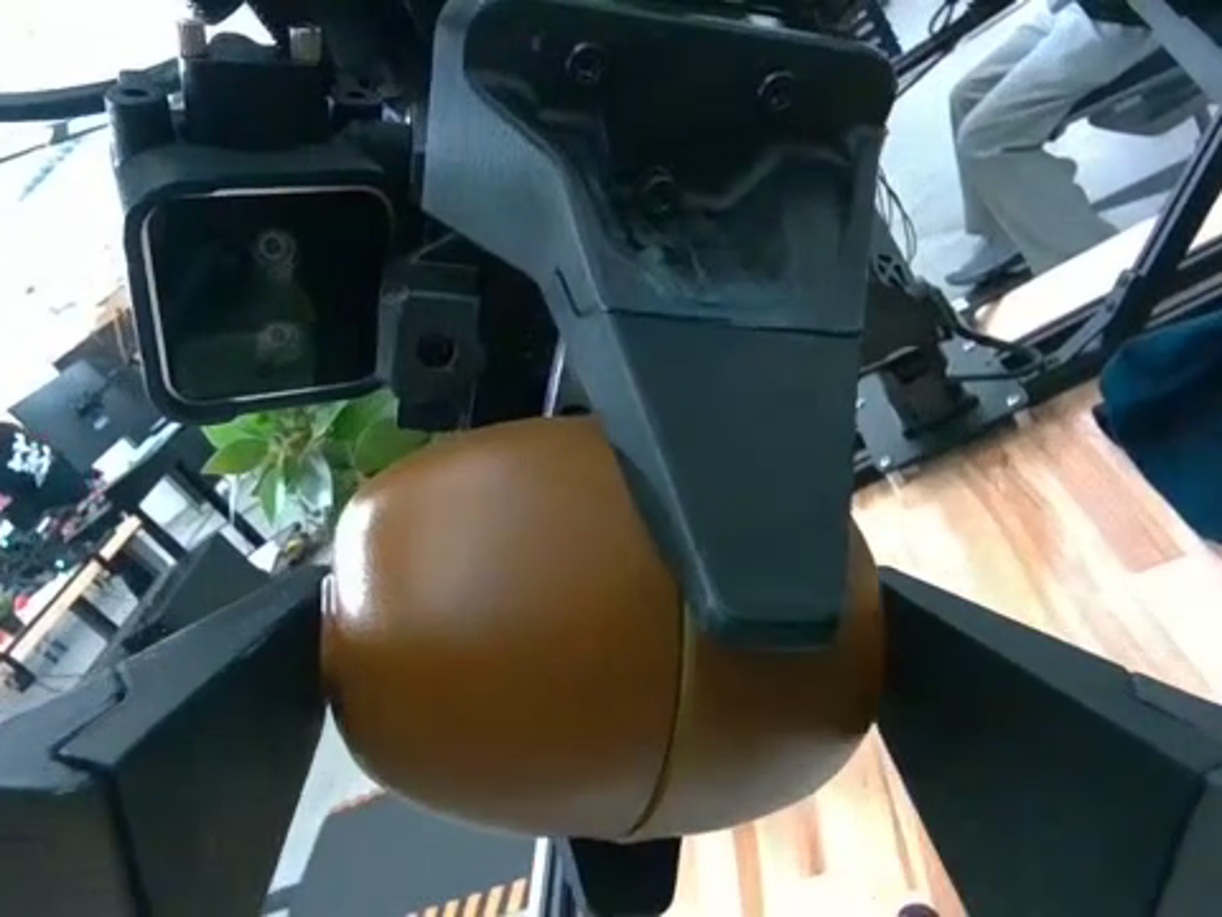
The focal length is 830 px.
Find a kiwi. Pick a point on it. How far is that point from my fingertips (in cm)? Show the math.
Where the fingertips would meet: pixel (613, 610), depth ≈ 11.0 cm
Kiwi: pixel (584, 625), depth ≈ 7.6 cm
Ahead = object depth - fingertip depth = 7.6 - 11.0 = -3.4 cm
Right of the fingertips ≈ -0.6 cm
Down from the fingertips ≈ -0.4 cm
Total distance = √(ahead² + right² + down²) = √((-3.4)² + (-0.6)² + (-0.4)²) = 3.5 cm
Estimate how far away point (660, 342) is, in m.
0.08
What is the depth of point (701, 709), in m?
0.08
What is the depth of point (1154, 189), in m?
2.02
